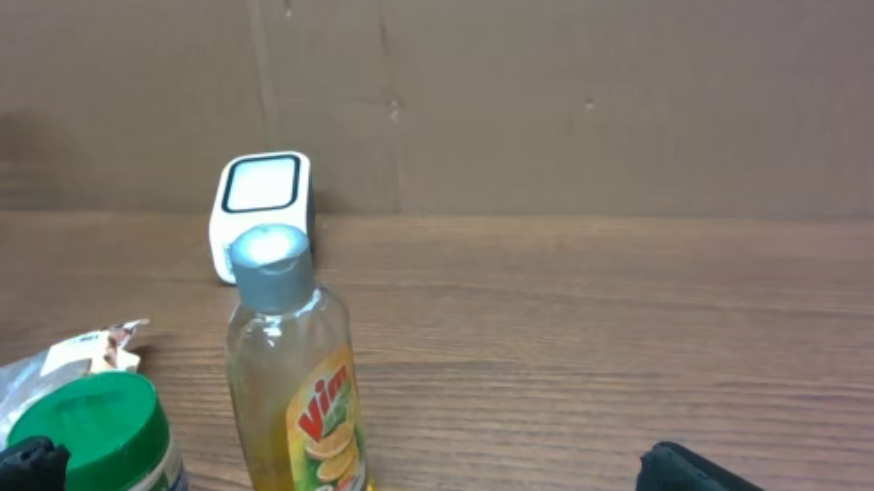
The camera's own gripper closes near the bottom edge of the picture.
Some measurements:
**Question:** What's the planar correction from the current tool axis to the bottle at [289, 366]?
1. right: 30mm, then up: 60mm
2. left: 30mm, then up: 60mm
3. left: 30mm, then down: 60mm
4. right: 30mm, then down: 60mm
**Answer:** 3.

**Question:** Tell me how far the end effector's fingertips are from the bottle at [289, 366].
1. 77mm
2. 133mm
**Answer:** 2.

